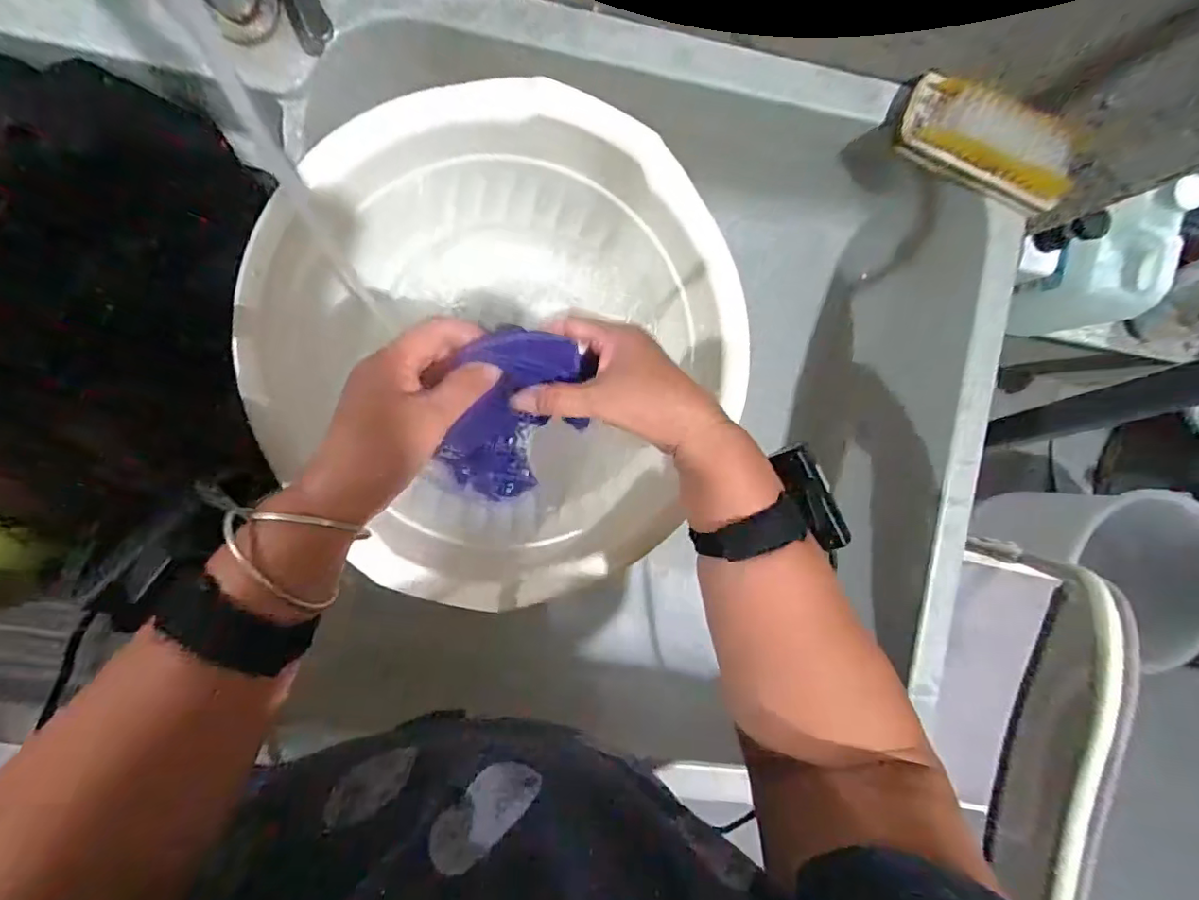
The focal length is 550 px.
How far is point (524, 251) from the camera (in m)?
0.379
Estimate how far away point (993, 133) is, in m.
0.360
